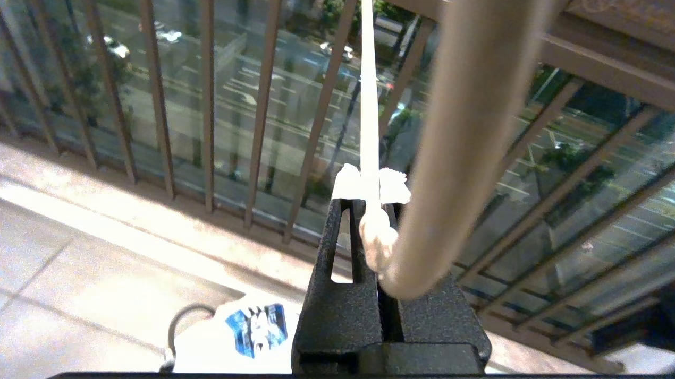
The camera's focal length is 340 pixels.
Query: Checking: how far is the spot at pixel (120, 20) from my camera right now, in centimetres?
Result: approximately 73.6 cm
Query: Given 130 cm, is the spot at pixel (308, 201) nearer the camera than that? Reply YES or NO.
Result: YES
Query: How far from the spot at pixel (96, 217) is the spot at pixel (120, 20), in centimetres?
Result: approximately 67.8 cm
